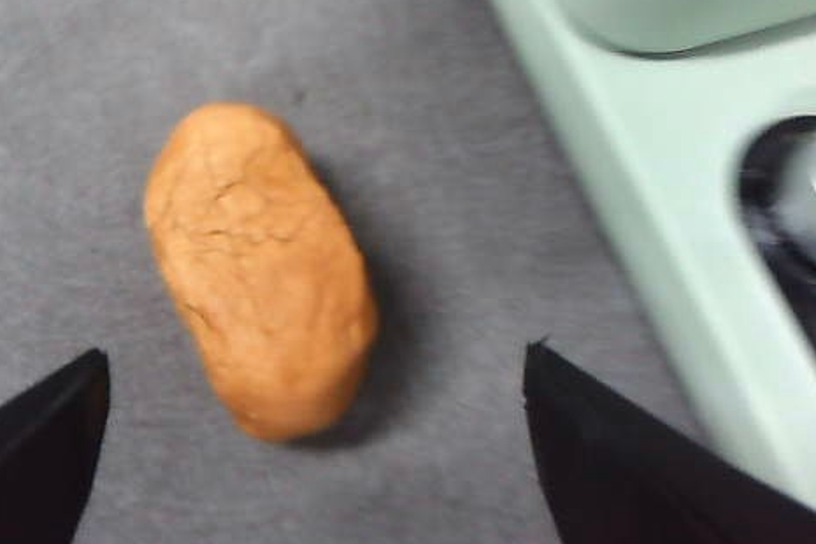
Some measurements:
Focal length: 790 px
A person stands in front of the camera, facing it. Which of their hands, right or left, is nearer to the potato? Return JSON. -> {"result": "right"}
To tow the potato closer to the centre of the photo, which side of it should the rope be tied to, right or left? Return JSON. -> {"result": "right"}
